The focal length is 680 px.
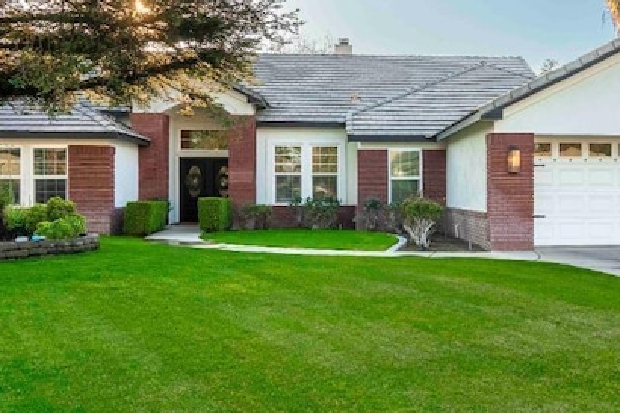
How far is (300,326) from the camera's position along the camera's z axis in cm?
680

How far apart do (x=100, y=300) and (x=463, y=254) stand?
25.5 ft

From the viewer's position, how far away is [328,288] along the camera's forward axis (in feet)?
29.2

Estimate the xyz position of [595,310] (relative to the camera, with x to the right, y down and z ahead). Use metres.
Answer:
(3.22, 1.18, 7.37)

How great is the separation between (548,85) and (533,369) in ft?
33.9

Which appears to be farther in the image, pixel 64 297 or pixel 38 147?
pixel 38 147

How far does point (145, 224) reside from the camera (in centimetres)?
1842

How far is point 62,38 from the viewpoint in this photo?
37.5 ft

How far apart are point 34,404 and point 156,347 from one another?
149 cm

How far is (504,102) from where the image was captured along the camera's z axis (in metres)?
14.2

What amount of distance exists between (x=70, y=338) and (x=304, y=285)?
136 inches

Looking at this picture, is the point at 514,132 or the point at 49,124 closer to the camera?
the point at 514,132

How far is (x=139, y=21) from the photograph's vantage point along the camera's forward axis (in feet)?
37.2

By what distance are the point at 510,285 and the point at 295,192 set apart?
38.5 feet

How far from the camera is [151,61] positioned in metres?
12.3

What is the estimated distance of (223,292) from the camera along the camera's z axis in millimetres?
8615

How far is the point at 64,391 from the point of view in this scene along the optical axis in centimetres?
491

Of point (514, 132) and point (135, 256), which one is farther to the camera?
point (514, 132)

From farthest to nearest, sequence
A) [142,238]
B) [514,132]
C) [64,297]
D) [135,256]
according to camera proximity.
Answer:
[142,238] → [514,132] → [135,256] → [64,297]

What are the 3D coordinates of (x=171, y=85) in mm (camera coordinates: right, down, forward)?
(-2716, -2400, 13901)

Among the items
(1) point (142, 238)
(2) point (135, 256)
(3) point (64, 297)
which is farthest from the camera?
(1) point (142, 238)

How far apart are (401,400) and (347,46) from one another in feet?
74.8

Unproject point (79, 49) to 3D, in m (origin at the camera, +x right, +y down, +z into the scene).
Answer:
(-3.60, -2.47, 11.09)
